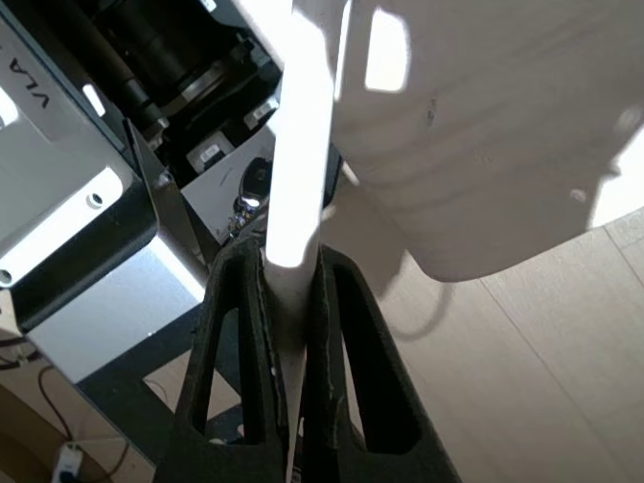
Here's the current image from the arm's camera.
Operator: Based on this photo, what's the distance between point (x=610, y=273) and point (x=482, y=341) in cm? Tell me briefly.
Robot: Straight line: 24.1 cm.
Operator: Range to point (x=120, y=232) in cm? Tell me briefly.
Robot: Roughly 38.7 cm.
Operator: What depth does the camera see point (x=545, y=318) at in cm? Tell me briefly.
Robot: It's about 114.8 cm away.
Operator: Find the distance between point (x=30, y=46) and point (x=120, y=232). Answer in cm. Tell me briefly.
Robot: It comes to 12.4 cm.
